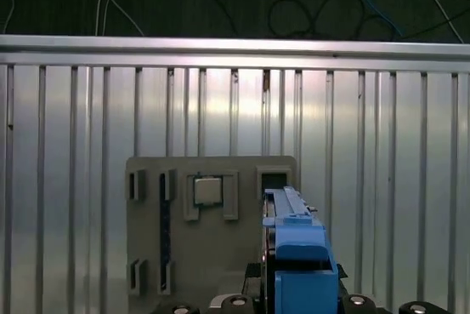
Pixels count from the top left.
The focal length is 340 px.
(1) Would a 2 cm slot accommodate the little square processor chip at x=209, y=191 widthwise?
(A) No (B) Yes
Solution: (A)
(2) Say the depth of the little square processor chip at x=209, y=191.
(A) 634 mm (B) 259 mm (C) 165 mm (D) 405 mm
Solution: (D)
